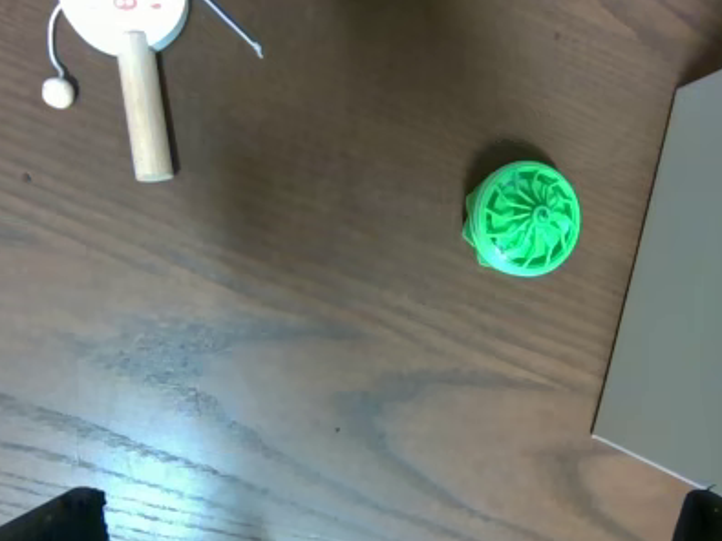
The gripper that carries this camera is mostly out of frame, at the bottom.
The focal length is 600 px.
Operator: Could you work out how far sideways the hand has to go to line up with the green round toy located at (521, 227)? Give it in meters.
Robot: Just about 0.062 m to the right.
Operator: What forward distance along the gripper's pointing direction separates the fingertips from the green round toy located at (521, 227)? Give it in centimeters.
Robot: About 18.3 cm.
